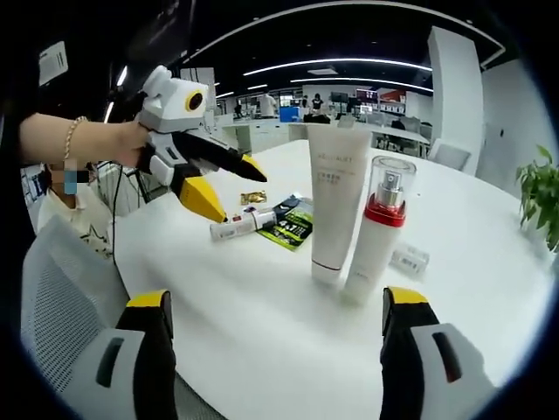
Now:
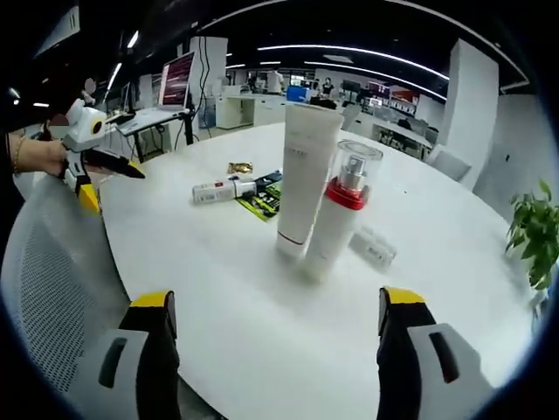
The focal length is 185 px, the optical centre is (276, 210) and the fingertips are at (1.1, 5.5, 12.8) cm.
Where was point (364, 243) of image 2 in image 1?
[398, 255]
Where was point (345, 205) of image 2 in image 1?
[386, 223]
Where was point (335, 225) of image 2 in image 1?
[376, 245]
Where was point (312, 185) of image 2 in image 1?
[346, 207]
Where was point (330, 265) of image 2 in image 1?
[372, 287]
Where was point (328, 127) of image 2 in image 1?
[357, 145]
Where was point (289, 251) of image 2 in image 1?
[326, 278]
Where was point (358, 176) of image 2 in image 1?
[395, 192]
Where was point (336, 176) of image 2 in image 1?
[373, 195]
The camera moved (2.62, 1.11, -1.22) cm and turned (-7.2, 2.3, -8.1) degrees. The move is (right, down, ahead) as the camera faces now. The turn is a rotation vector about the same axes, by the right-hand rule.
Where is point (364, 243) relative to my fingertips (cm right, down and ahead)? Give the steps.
Match in image 1: (398, 255)
Lens distortion: too large to triangulate
Estimated depth ≈ 25.4 cm
Right of the camera ≈ 13.3 cm
Down from the camera ≈ 4.9 cm
From the fingertips = (right, down, depth) - fingertips = (13.3, 4.9, 25.4) - (1.1, 5.5, 12.8) = (12.2, -0.6, 12.6) cm
Is that point where the fingertips would close? no
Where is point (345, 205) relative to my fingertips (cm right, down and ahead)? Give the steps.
Match in image 1: (386, 223)
Lens distortion: too large to triangulate
Estimated depth ≈ 14.9 cm
Right of the camera ≈ 5.8 cm
Down from the camera ≈ -0.5 cm
From the fingertips = (right, down, depth) - fingertips = (5.8, -0.5, 14.9) - (1.1, 5.5, 12.8) = (4.7, -6.0, 2.1) cm
Is that point where the fingertips would close? no
